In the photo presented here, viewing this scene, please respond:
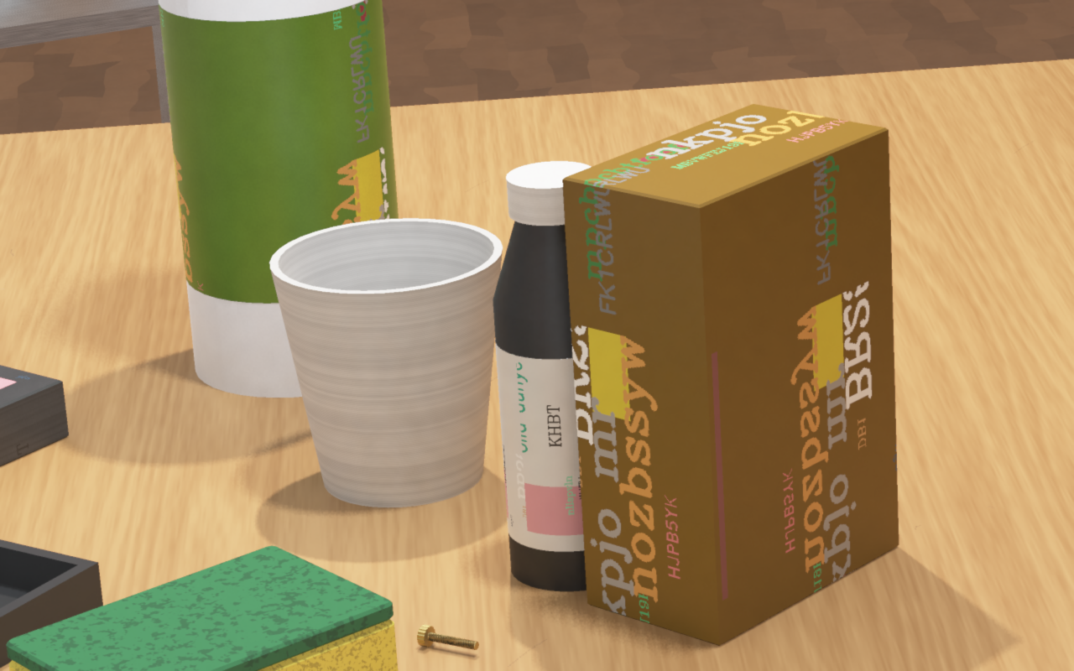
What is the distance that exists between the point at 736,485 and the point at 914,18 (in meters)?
3.25

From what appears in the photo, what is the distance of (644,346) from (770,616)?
0.347 feet

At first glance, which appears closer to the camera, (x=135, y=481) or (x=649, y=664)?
(x=649, y=664)

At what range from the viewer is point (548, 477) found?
1.15 meters

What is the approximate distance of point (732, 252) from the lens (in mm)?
1080

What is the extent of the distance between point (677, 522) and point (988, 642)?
0.11 meters

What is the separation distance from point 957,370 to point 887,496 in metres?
0.18

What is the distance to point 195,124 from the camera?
1331mm

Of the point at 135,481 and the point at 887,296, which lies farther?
the point at 135,481

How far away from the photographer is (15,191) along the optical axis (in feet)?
5.40

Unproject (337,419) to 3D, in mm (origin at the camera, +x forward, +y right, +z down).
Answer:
(1233, -72, 31)

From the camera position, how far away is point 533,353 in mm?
1136

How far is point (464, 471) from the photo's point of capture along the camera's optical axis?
49.15 inches

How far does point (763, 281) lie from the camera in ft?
3.59

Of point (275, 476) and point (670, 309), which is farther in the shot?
point (275, 476)

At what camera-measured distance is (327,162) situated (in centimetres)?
132.8

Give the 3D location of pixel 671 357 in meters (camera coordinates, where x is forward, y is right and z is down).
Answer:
(1.090, 0.043, 0.007)

